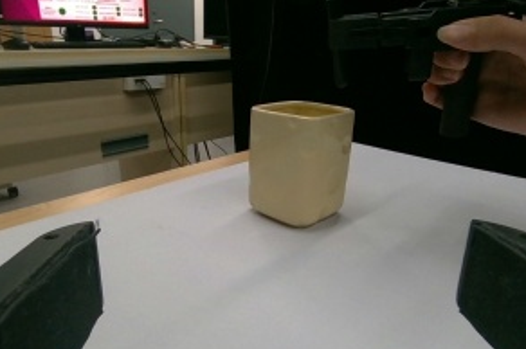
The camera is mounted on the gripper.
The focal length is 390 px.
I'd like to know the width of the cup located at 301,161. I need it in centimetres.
9.8cm
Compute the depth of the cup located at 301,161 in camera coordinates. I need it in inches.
13.8in
